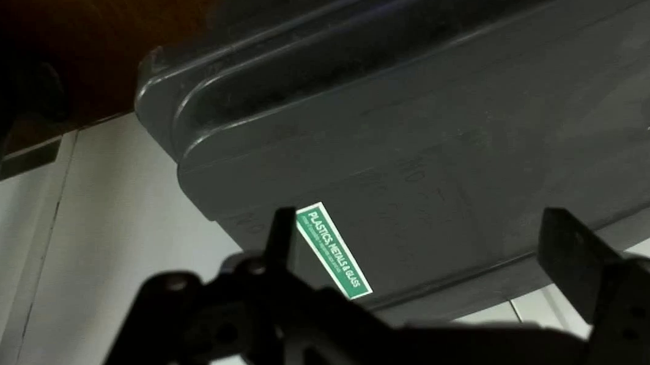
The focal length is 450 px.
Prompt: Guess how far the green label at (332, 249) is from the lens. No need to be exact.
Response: 45 centimetres

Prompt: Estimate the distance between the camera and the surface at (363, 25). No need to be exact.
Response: 31 centimetres

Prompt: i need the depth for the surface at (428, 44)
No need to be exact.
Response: 31 centimetres

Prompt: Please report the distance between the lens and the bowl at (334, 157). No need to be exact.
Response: not in view

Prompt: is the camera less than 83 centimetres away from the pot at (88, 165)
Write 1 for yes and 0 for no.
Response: pot not found

